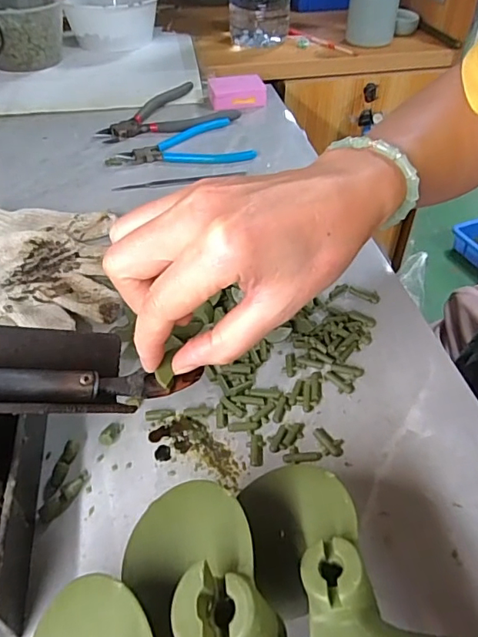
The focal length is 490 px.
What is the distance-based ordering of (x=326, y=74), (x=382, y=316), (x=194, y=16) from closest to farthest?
(x=382, y=316) → (x=326, y=74) → (x=194, y=16)

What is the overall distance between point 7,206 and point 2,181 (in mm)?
49

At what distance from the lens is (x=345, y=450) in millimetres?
303

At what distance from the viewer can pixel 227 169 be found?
1.735 feet

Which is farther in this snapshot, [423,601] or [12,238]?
[12,238]

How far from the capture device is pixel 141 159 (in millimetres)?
534

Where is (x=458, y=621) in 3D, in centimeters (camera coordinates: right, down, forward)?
(10.1, 13.6, 24.4)

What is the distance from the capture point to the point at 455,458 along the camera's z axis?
299 millimetres

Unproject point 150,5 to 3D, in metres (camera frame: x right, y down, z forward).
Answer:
(-0.142, -0.504, 0.728)

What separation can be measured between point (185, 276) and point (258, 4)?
2.402 ft

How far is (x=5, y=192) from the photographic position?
49.6 centimetres

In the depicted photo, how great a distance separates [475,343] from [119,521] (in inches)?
13.98

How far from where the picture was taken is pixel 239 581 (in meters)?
0.186

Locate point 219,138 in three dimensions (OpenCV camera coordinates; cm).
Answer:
(-2.4, -22.6, 58.3)

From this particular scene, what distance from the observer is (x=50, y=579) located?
0.257 metres

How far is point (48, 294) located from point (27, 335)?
0.137 meters

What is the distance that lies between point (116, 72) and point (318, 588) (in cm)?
71.7

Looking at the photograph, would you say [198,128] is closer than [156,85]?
Yes

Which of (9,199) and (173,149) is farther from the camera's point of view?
(173,149)

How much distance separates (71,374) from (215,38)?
2.566ft

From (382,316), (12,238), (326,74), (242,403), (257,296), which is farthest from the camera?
(326,74)

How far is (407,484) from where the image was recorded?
28.9 centimetres

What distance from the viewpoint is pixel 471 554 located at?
0.266m
